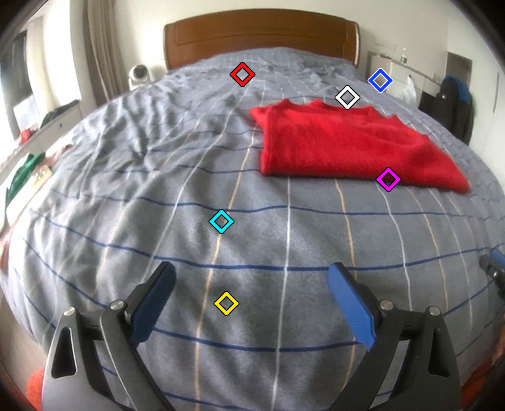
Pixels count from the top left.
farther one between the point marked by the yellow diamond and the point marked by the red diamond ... point marked by the red diamond
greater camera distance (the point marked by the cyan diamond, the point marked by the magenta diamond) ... point marked by the magenta diamond
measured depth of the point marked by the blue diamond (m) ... 1.08
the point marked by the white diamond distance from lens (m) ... 0.38
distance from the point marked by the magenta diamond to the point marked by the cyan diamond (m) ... 0.16
